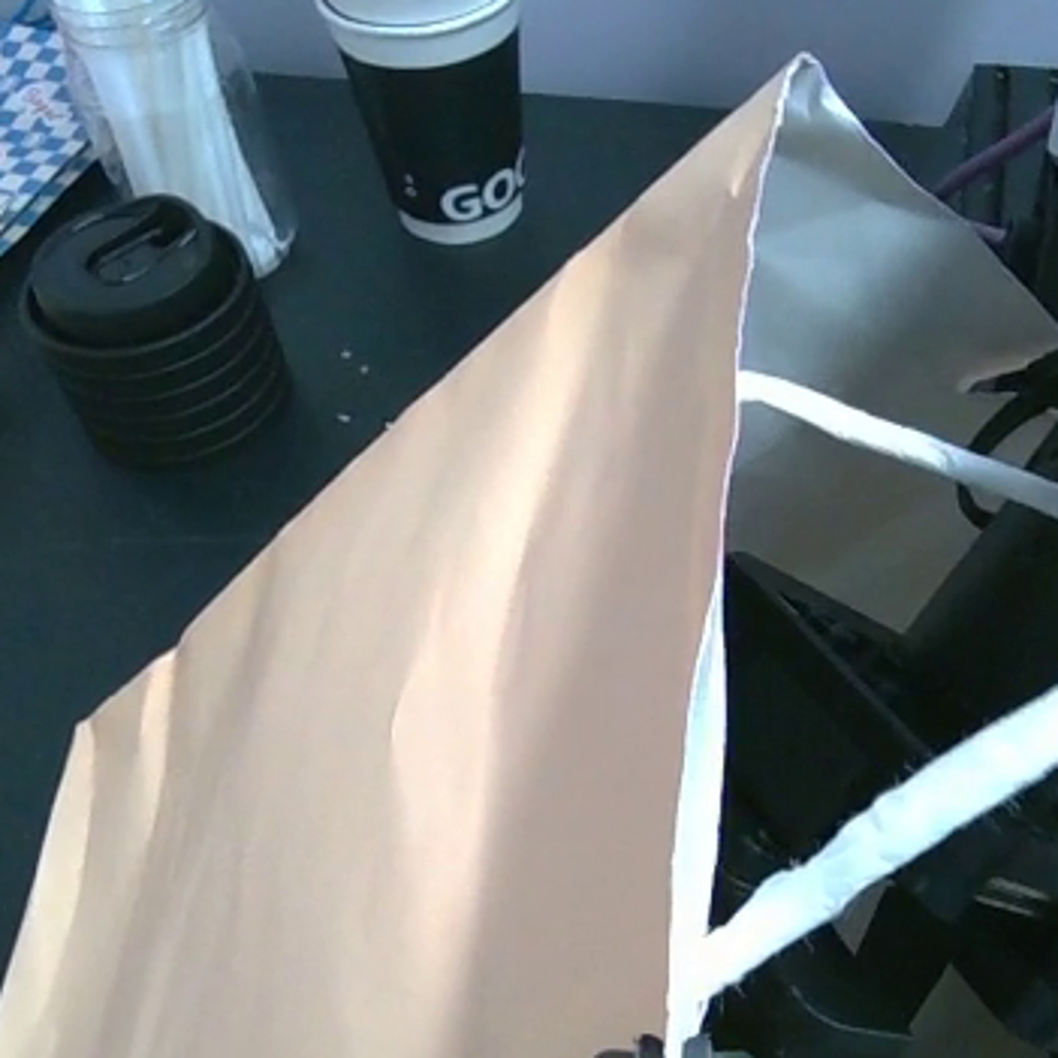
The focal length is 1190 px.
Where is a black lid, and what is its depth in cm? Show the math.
Location: (137, 272)
Edges: (34, 309), (230, 239)
Size in the image = √((230 − 34)² + (309 − 239)²) = 208 px
True size ≈ 7.8 cm
Distance = focal length × true size ÷ size in the image = 1190 × 7.8 ÷ 208 = 44.6 cm
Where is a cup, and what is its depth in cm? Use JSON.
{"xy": [438, 79], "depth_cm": 49.6}
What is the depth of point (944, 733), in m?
0.155
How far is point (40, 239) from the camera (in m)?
0.580
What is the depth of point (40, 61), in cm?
62.1
